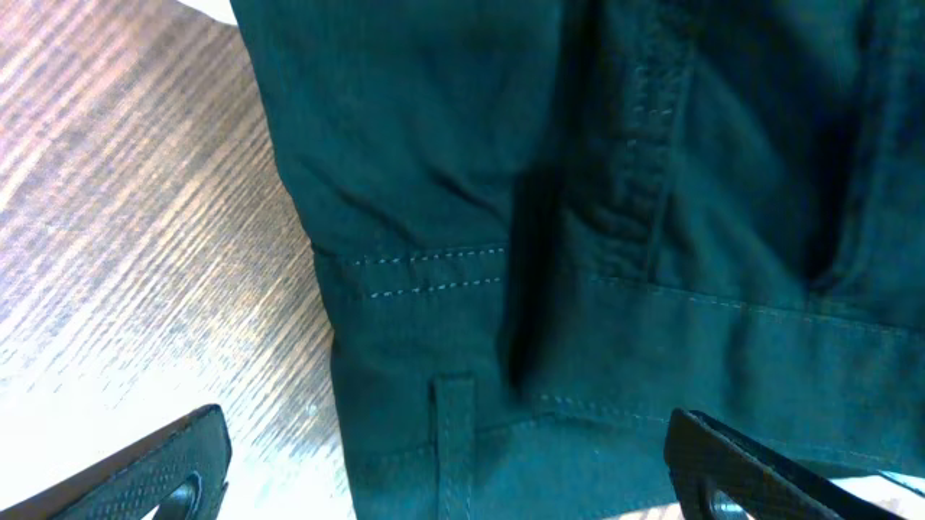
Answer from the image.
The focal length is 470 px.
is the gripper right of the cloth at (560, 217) no
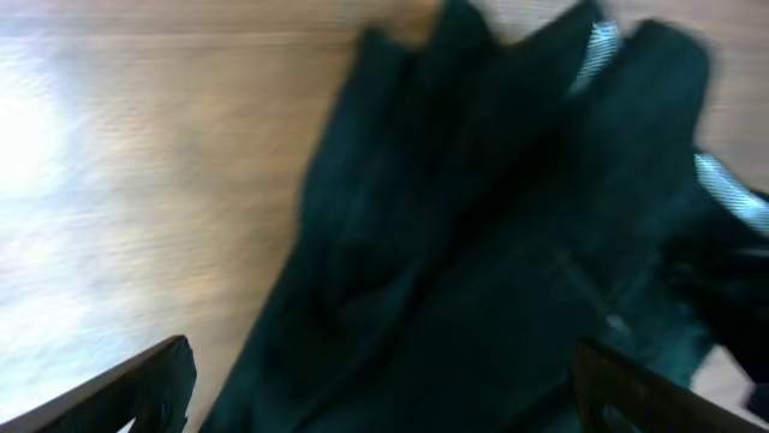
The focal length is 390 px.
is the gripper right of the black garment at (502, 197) no
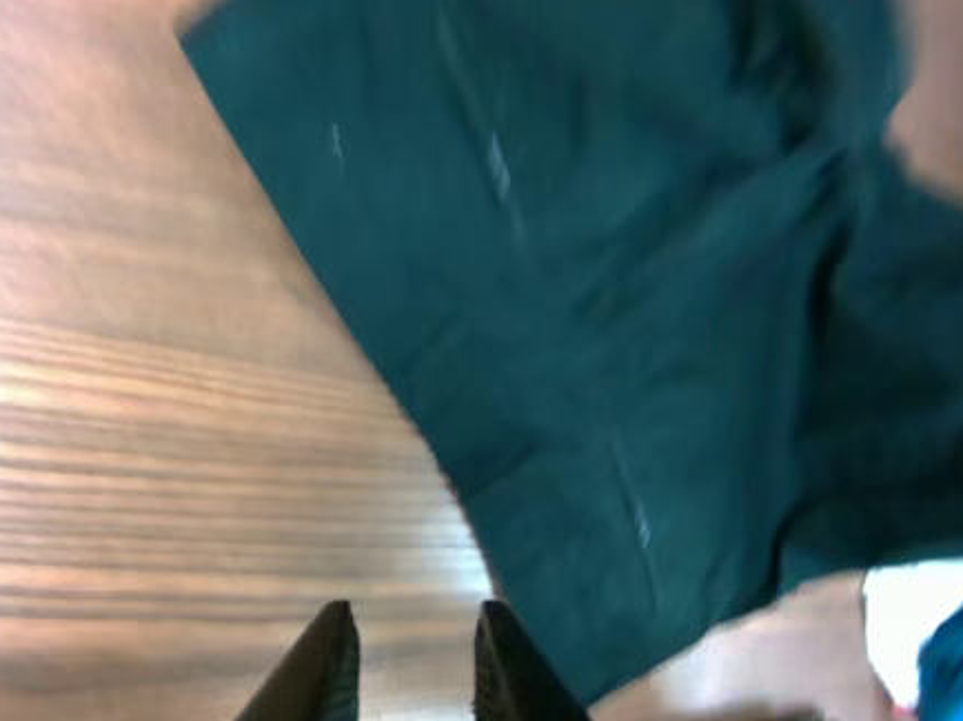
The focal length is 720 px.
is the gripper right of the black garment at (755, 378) no
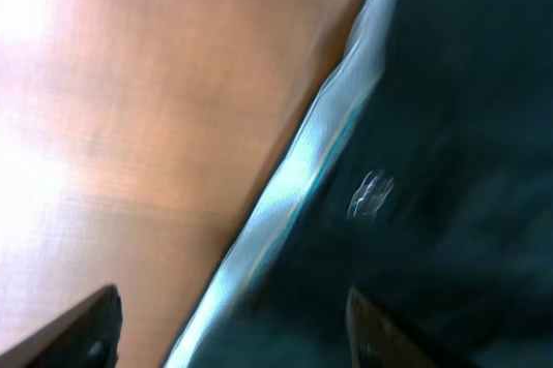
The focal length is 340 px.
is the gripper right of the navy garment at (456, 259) no
